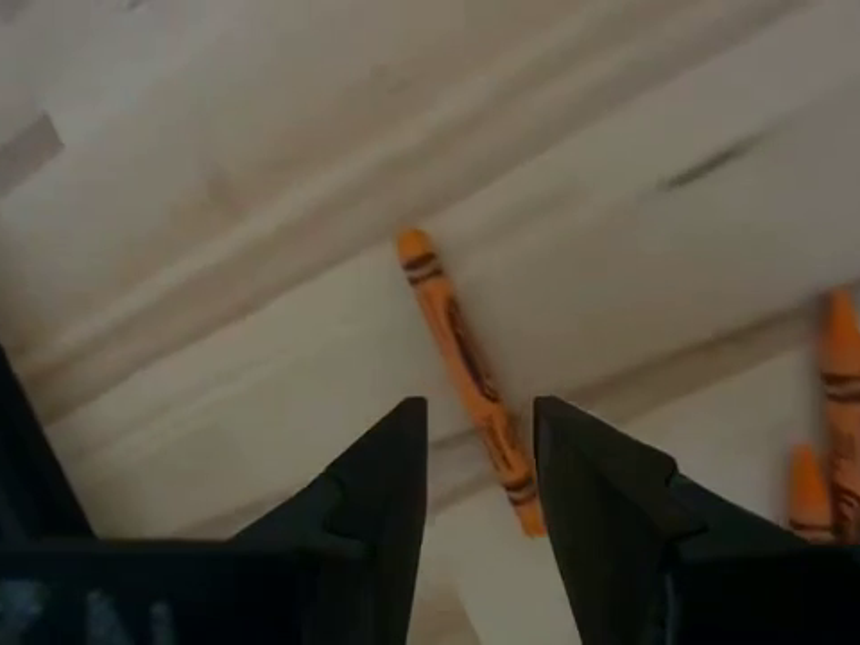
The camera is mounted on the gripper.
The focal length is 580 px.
### Distance between end-effector fingertips and the single orange crayon at (464, 359)? Reply in plain English.
The single orange crayon at (464, 359) is 4.2 cm away.

